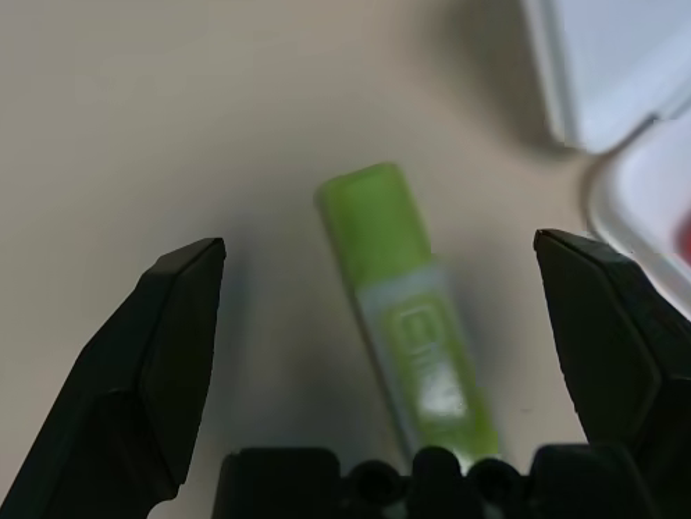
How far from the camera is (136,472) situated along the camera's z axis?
0.271 ft

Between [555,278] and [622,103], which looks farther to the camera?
[622,103]

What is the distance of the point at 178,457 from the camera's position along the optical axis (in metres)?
0.09

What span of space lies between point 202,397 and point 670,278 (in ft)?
0.45

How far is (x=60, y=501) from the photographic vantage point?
0.07m

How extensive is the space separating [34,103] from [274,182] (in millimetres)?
85

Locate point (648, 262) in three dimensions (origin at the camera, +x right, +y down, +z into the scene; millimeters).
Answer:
(90, 1, 162)

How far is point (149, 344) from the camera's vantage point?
83 millimetres

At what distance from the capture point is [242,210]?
16.9 cm

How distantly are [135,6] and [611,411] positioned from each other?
0.612 feet

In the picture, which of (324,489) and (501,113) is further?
(501,113)

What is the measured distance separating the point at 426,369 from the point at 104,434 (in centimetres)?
9.4

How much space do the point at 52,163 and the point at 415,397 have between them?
0.13m

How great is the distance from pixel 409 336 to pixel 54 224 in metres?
0.11

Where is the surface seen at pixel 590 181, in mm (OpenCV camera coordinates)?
(75, -24, 168)

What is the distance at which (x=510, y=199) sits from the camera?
169mm

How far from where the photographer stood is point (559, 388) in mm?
157

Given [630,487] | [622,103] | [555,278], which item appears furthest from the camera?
[622,103]

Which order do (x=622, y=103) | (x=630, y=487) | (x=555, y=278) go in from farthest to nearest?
(x=622, y=103) > (x=555, y=278) > (x=630, y=487)

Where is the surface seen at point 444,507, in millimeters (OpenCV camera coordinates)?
(11, 28, 63)

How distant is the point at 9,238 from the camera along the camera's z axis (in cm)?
16.8

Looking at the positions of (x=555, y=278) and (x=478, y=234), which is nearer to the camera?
(x=555, y=278)

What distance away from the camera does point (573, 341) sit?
0.352 feet
